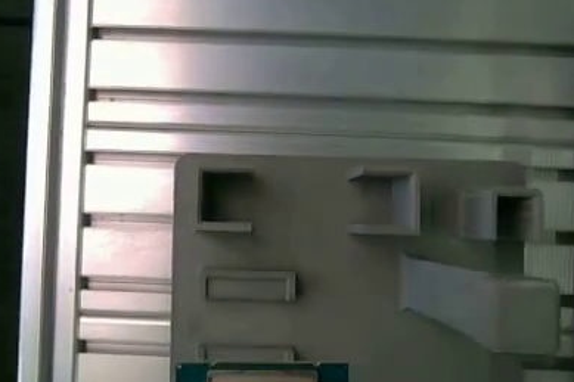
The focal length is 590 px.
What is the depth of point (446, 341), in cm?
36.0
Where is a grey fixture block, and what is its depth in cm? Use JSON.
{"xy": [509, 311], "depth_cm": 22.2}
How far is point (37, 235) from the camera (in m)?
0.370
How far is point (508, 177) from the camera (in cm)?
36.3
